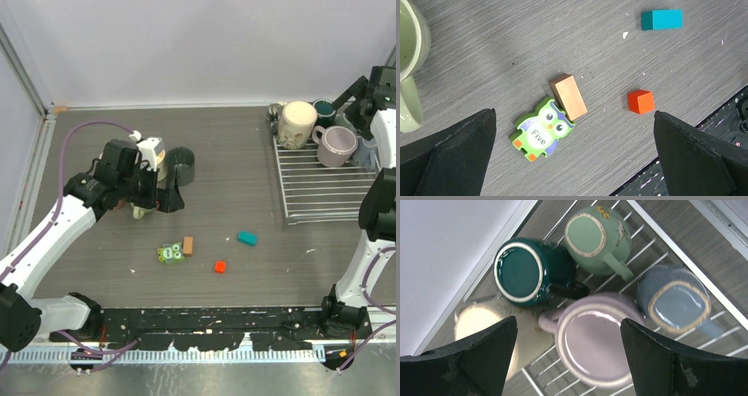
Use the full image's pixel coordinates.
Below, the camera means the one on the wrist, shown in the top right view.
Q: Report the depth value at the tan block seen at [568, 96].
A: 31.6 centimeters.
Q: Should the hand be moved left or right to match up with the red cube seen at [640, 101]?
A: Right.
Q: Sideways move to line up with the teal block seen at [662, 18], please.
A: Right: 11.3 centimeters.
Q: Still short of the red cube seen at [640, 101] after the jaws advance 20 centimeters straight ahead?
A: No.
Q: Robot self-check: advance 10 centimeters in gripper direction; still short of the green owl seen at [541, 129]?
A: No.
